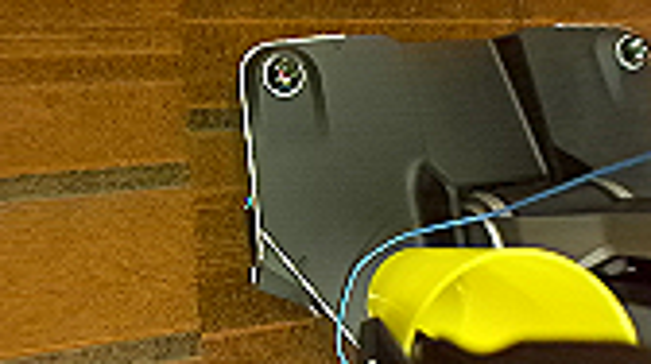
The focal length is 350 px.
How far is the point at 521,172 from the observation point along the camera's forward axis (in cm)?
49.6

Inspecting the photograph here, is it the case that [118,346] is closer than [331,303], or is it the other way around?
[331,303]

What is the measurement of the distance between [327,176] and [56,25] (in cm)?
65.4

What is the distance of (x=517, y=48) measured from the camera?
1.751 ft

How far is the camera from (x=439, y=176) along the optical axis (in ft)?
1.517

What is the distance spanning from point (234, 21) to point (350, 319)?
63.9 cm

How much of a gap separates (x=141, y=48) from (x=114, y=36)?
0.056m

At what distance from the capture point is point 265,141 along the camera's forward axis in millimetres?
442

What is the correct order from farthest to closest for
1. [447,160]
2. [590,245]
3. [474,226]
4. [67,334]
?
[67,334] → [447,160] → [474,226] → [590,245]

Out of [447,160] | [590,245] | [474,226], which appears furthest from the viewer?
[447,160]

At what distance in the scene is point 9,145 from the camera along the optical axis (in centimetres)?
65.4

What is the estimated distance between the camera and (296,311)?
0.699 metres

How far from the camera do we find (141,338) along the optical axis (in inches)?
25.96

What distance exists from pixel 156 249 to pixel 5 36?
1.634 feet

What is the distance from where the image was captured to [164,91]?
70.6 centimetres

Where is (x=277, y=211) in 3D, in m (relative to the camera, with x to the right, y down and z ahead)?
(-0.059, 0.035, 0.429)

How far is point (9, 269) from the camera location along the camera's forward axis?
0.637 metres

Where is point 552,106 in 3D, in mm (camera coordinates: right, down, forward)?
(334, -112, 517)

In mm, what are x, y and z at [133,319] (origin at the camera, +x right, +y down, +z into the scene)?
(-360, 259, 660)

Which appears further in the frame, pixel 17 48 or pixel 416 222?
pixel 17 48

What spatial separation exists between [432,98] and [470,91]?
69mm

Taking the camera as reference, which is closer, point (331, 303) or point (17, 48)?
point (331, 303)

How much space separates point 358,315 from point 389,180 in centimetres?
17.1
